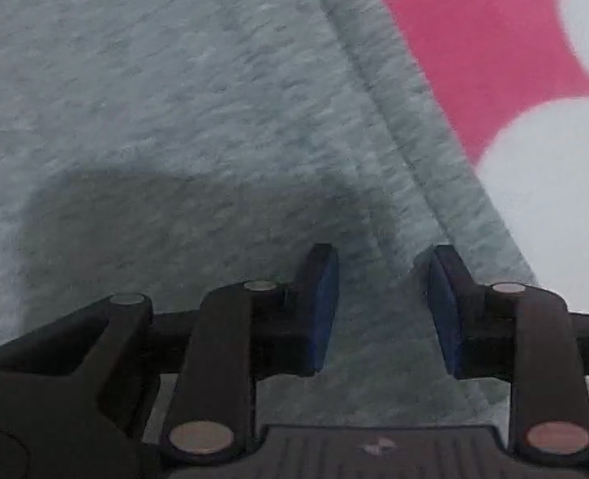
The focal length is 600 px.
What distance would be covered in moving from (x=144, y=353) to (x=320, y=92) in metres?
0.073

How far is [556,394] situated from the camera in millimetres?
65

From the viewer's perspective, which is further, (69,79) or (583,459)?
(69,79)

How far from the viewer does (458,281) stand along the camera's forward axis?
0.347 ft

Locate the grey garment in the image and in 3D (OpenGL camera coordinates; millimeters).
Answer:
[44, 21], at (-64, 51, -136)

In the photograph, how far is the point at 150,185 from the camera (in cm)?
13.2

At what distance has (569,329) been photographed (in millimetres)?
80

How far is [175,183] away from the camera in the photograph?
13.3cm

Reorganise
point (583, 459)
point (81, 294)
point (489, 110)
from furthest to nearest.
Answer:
point (489, 110) > point (81, 294) > point (583, 459)

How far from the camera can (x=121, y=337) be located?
0.082 meters

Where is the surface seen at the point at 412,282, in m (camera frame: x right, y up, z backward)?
(0.026, -0.010, -0.136)

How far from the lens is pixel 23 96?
13.6cm

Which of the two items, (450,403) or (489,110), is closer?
(450,403)

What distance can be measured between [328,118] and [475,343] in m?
0.065

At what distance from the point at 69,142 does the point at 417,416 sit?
101 millimetres

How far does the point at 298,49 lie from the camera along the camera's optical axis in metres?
0.133

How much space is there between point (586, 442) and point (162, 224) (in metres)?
0.099

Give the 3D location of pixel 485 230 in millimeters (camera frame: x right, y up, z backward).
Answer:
(45, 1, -140)
